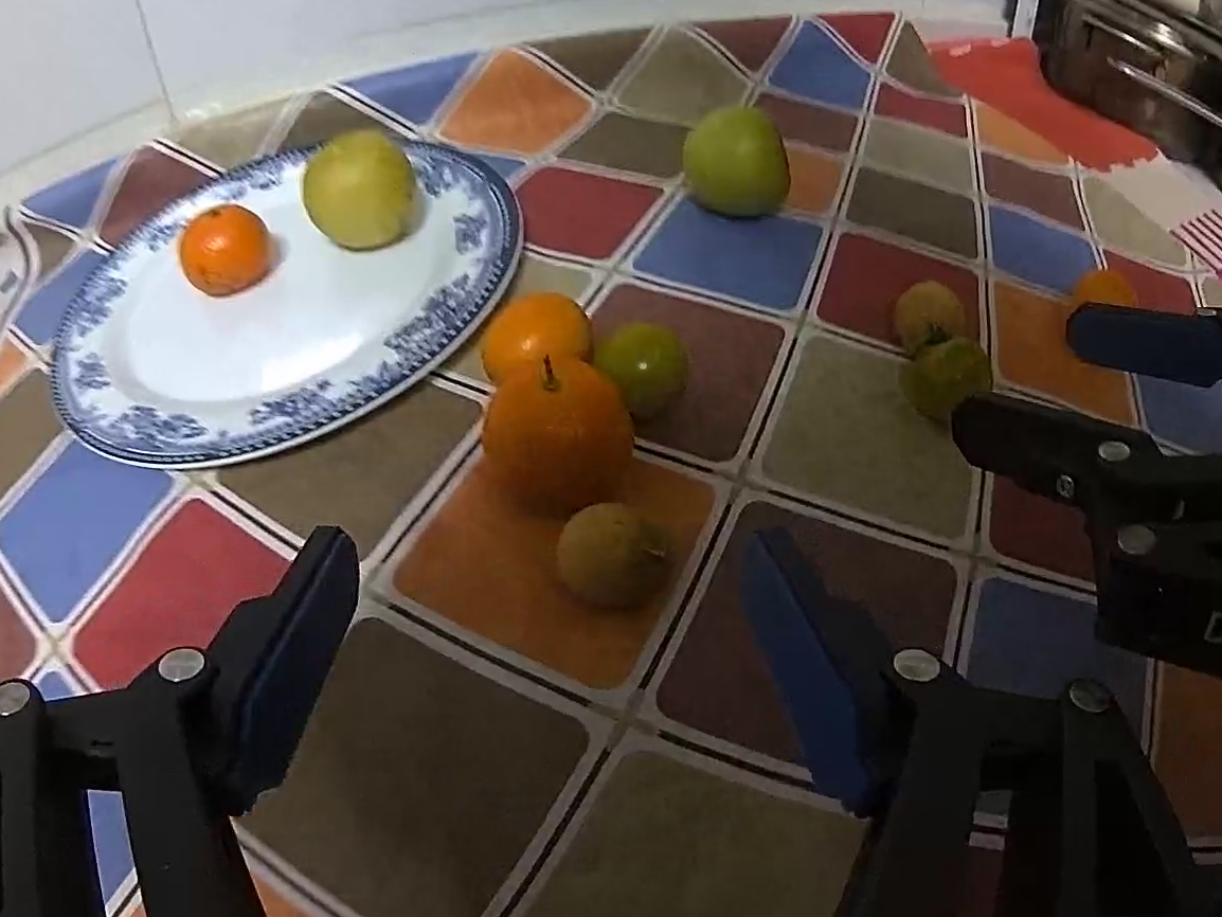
I need the width of the large orange at (557, 424). (Unit: centimetres) Round it. Return JSON.
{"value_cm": 4}
Which one's nearer, the large orange at (557, 424) or the blue-and-white plate? Return JSON.
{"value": "large orange"}
